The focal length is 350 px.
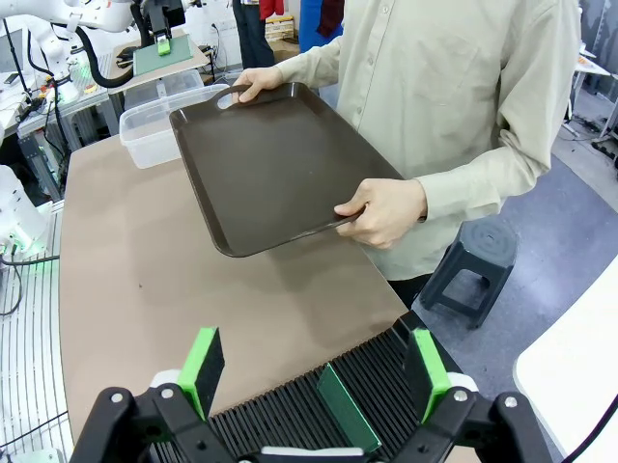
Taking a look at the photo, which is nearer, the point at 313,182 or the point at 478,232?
the point at 313,182

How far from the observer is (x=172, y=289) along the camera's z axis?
22.96 inches

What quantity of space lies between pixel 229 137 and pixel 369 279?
360 millimetres

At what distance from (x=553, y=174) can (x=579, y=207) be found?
399 millimetres

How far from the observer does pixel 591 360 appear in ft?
1.553

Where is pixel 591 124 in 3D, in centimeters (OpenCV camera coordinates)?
(333.4, -138.3, 290.7)

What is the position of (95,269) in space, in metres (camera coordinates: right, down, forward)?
(-0.434, 0.056, 0.606)

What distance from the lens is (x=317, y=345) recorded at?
1.709 ft

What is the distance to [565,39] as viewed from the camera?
314 mm

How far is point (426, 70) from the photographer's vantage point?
45.2 centimetres

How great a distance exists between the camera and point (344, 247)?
0.656 m

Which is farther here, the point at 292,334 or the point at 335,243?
the point at 335,243

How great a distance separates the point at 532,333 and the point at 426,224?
50.38 inches

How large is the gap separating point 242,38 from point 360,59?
2.677 meters

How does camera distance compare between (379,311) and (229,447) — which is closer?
(229,447)

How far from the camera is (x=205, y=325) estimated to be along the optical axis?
0.538 metres

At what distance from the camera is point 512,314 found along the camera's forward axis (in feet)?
4.894
